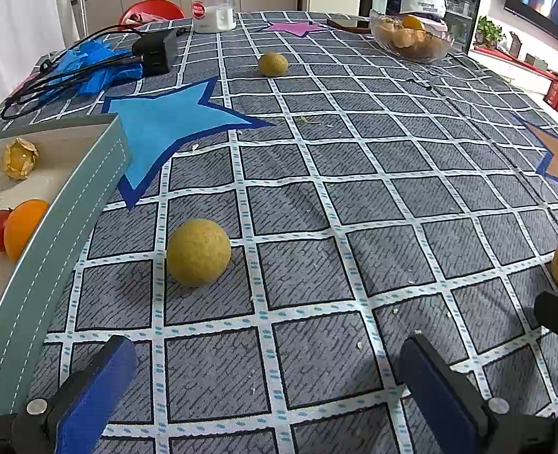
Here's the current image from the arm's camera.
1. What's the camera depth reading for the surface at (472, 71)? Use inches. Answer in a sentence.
The surface at (472, 71) sits about 14.0 in away.
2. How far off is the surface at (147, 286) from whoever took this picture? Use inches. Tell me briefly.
Somewhere near 5.0 in.
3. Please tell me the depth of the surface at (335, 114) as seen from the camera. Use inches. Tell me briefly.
Roughly 9.0 in.
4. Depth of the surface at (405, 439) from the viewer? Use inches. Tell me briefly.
Somewhere near 3.4 in.
